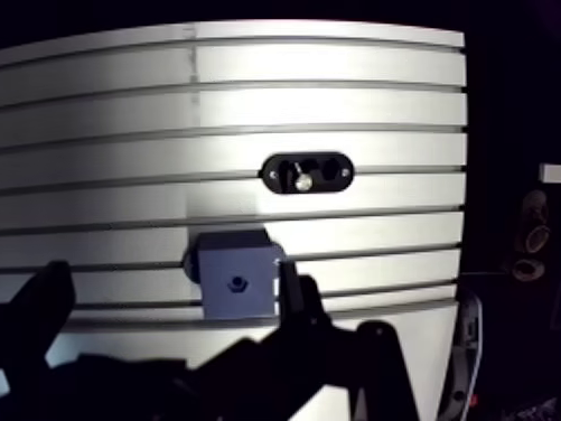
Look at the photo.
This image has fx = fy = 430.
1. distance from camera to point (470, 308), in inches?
Approx. 21.3 inches
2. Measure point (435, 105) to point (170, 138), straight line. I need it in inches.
Approx. 12.3 inches
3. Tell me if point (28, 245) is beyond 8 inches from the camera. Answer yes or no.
Yes
